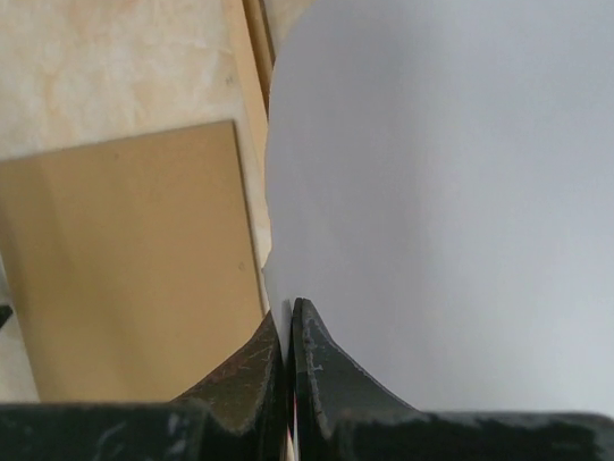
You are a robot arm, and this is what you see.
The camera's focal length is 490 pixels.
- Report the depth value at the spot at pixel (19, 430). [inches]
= 1.3
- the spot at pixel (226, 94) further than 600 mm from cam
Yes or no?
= no
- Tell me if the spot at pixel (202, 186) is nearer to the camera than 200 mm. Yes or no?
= no
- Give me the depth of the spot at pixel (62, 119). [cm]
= 42.4
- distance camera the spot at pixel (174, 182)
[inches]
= 15.2
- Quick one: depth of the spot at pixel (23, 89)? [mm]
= 436
